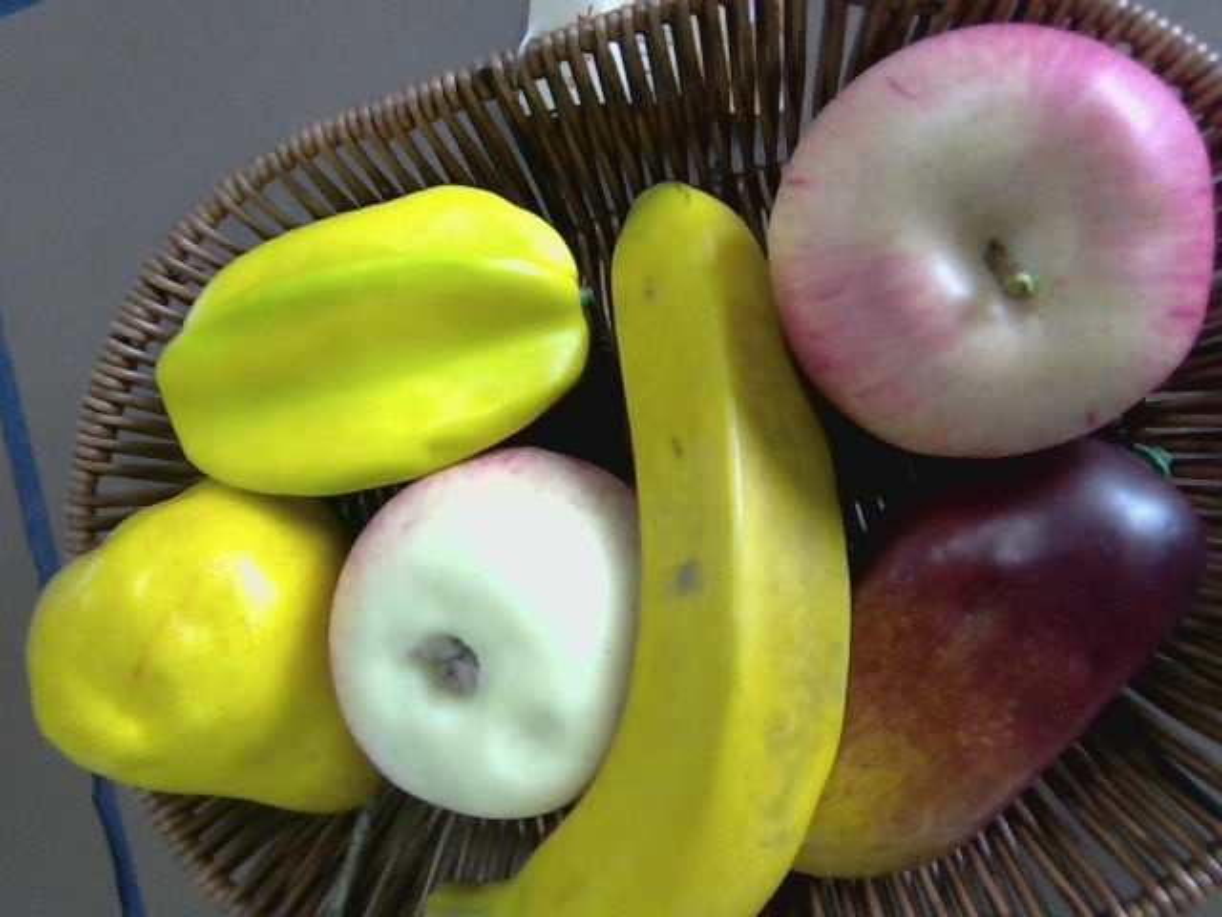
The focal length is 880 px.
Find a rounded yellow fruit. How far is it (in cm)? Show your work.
Pixel: (191, 648)
Endpoints: (30, 680), (327, 639)
Size in the image = sqrt((327 - 30)**2 + (680 - 639)**2) = 300 px
True size ~ 6.3 cm
Distance = focal length * true size / size in the image = 880 * 6.3 / 300 = 18.5 cm
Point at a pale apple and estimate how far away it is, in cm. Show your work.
Pixel: (487, 661)
Endpoints: (452, 809), (512, 449)
Size in the image = sqrt((512 - 452)**2 + (809 - 449)**2) = 365 px
True size ~ 7.6 cm
Distance = focal length * true size / size in the image = 880 * 7.6 / 365 = 18.3 cm
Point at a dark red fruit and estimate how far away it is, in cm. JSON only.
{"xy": [1011, 648], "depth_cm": 17.3}
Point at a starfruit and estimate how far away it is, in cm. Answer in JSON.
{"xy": [371, 335], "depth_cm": 18.6}
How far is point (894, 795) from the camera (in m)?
0.179
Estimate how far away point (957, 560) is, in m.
0.178
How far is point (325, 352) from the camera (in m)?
0.189
